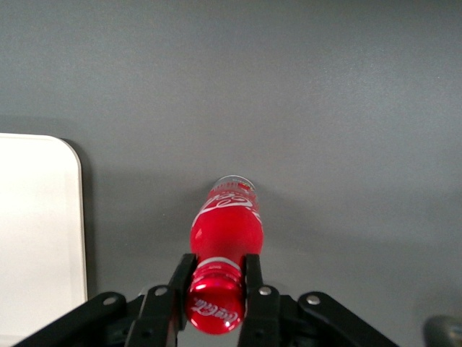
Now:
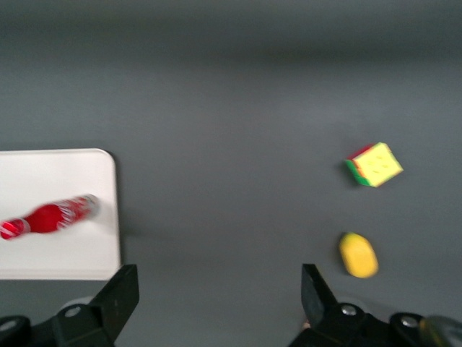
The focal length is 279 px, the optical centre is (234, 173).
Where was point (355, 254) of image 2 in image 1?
out of view
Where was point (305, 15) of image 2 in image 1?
out of view
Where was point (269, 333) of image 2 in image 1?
out of view
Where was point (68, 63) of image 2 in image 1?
out of view
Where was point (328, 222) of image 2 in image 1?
[452, 290]
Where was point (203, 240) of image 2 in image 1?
hidden
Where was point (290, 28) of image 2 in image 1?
out of view
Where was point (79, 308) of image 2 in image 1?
on the gripper
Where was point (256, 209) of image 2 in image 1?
[330, 258]
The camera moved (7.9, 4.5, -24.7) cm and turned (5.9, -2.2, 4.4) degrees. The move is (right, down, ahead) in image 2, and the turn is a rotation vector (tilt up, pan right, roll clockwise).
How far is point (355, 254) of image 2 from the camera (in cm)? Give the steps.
Match in image 1: out of view, so can't triangulate
Depth: about 47.9 cm
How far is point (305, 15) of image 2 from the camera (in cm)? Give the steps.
Match in image 1: out of view, so can't triangulate
Depth: about 50.8 cm
